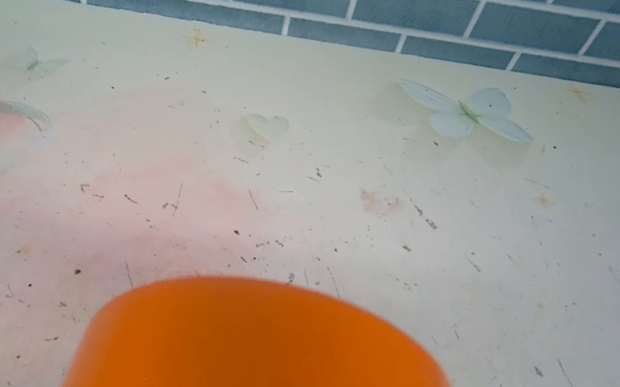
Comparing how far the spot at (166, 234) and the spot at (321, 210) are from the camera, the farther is the spot at (321, 210).
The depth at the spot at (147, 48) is 403 mm.
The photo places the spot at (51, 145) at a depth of 285 mm.
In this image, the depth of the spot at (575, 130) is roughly 474 mm.
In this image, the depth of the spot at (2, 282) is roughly 203 mm.
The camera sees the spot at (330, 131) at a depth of 378 mm.
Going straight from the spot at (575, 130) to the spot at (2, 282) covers 484 mm.
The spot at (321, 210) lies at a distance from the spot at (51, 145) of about 192 mm.
